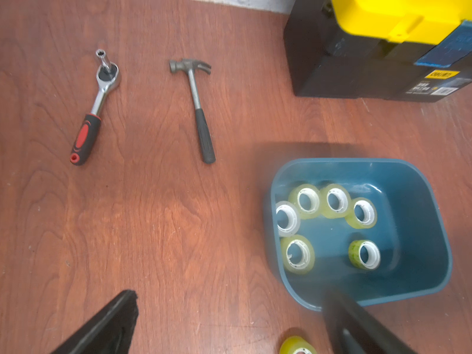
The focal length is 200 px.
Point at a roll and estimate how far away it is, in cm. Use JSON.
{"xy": [303, 266], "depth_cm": 27.5}
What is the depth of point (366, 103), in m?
0.393
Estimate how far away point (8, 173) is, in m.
0.250
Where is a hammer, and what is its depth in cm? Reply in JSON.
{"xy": [187, 65], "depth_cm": 32.1}
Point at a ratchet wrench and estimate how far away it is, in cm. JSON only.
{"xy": [109, 73], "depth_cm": 29.2}
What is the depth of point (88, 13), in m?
0.328
